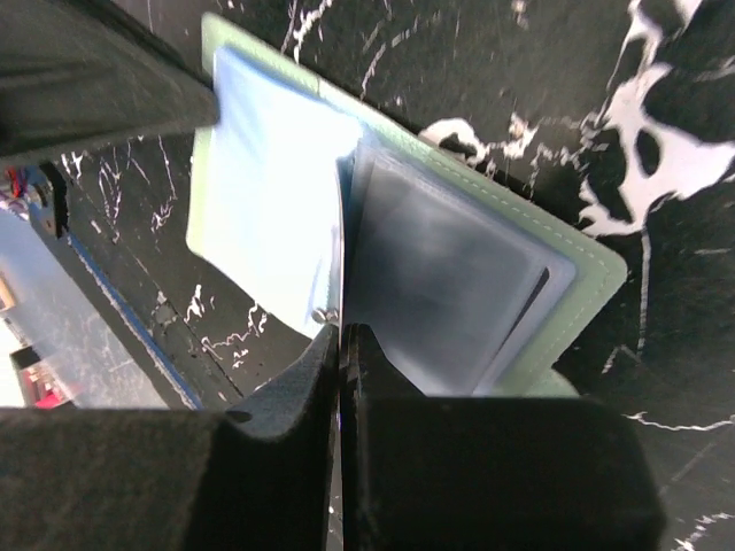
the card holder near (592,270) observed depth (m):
0.112
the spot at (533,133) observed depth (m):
0.109
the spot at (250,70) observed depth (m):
0.152
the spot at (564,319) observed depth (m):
0.119
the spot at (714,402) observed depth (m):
0.108
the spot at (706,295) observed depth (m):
0.100
